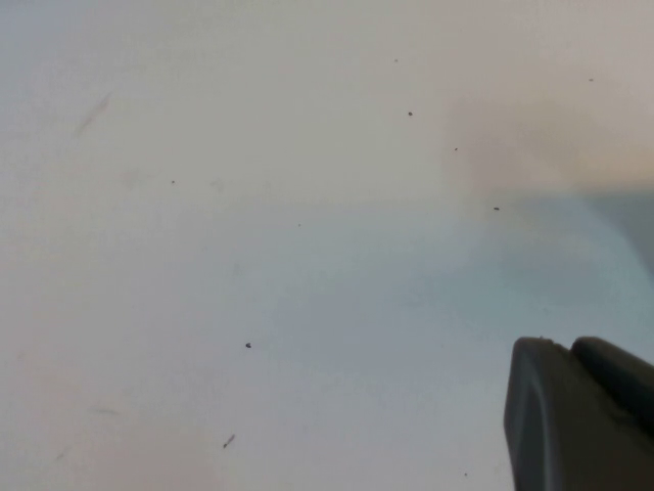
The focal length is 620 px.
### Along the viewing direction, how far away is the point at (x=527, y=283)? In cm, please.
29cm

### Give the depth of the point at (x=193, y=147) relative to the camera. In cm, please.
38cm

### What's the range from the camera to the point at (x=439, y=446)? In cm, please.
24cm

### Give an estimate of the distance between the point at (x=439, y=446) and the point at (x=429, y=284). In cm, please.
8cm

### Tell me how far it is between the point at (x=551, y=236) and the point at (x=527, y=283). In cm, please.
3cm

